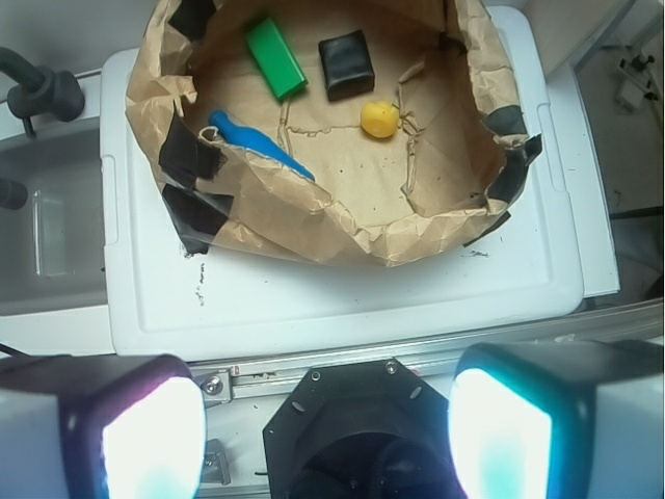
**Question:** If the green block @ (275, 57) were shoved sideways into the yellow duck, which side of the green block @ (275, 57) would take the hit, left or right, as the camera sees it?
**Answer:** right

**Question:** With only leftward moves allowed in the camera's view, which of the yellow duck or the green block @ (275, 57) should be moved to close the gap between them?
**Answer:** the yellow duck

